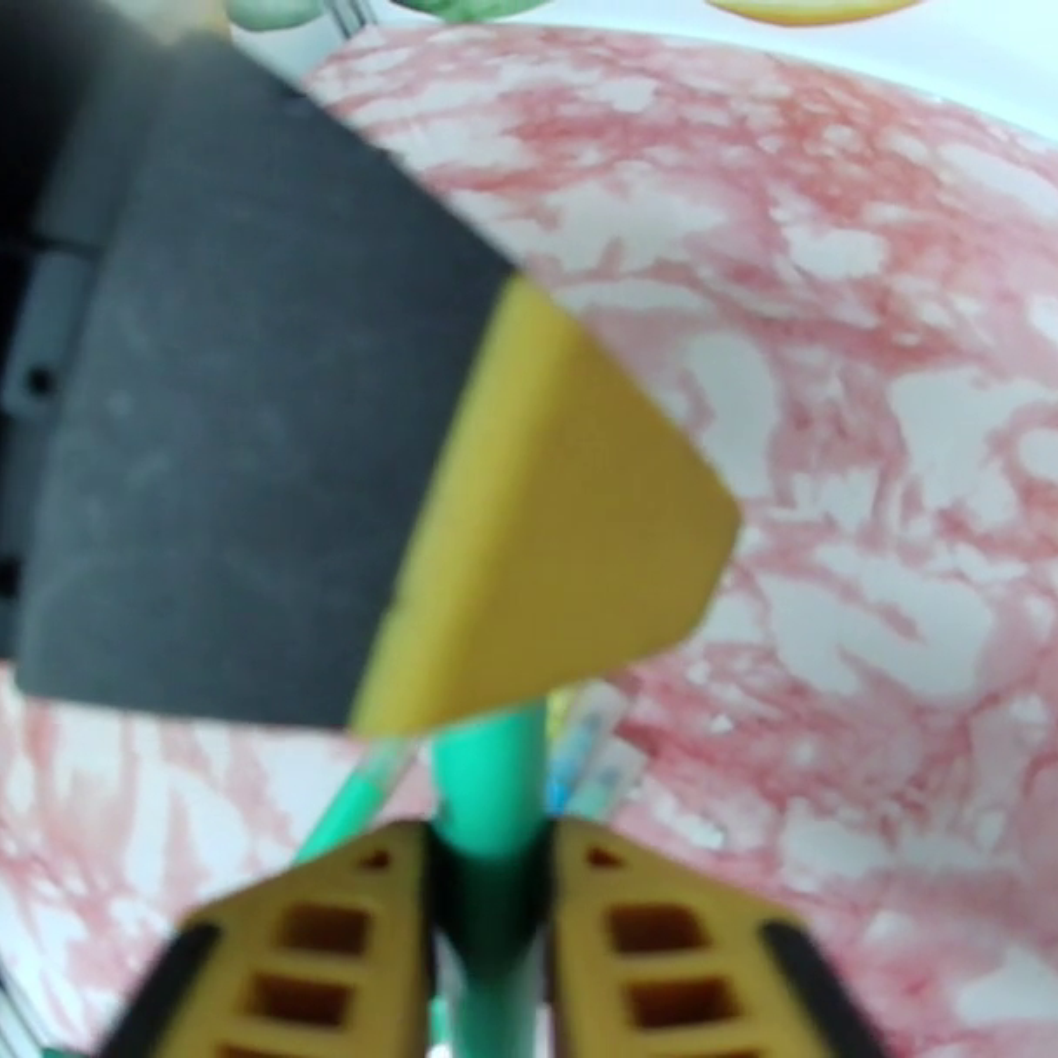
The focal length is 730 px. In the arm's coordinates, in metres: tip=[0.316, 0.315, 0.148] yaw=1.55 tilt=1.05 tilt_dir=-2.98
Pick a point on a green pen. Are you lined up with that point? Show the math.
Green pen: pixel (489, 775)
Where the gripper would land if it went straight down: (515, 861)
Offset right in the picture ~ 0.003 m
Offset up in the picture ~ 0.009 m
Picture right, in the arm's axes = (cos(yaw), sin(yaw)) = (cos(1.55), sin(1.55)) = (0.021, 1.000)
Picture up, in the arm's axes = (-sin(yaw), cos(yaw)) = (-1.000, 0.021)
Move = offset right * picture right + offset up * picture up = 0.003 * (0.021, 1.000) + 0.009 * (-1.000, 0.021) = (-0.009, 0.003) m
Target = tip + move = (0.316, 0.315) + (-0.009, 0.003) = (0.307, 0.318) m
Length of the move = sqrt((-0.009)**2 + 0.003**2) = 0.009 m
Lined up (within 0.02 m)? 0.009 < 0.02, so yes
